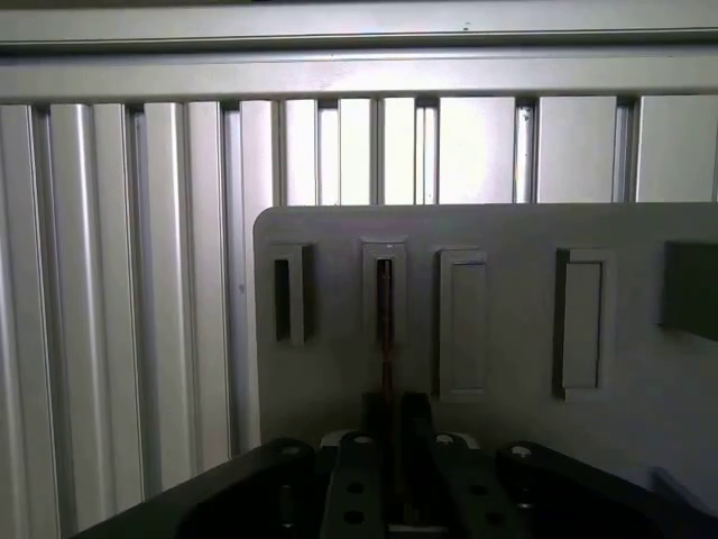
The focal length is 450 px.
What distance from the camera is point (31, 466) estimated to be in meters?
0.197

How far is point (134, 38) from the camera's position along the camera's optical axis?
176 mm

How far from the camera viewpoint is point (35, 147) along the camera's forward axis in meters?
0.184

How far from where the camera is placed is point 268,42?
0.576 ft

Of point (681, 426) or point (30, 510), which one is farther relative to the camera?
point (30, 510)

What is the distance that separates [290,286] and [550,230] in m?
0.101

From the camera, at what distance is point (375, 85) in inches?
6.89

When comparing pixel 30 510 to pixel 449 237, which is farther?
pixel 30 510

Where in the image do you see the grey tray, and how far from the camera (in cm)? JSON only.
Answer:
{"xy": [505, 236], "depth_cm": 17.0}

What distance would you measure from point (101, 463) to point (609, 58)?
0.272m

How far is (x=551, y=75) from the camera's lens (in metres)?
0.172

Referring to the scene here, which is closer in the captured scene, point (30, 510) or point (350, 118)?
point (350, 118)

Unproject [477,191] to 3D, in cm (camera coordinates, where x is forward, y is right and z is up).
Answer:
(17.7, 4.7, 3.3)

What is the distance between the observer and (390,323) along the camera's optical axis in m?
0.168

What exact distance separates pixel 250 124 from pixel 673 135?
16.8 cm

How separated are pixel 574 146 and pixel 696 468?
0.139 m

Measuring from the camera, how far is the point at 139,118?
0.184 m

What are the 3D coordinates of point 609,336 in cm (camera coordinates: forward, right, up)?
(16.7, 9.5, -2.3)
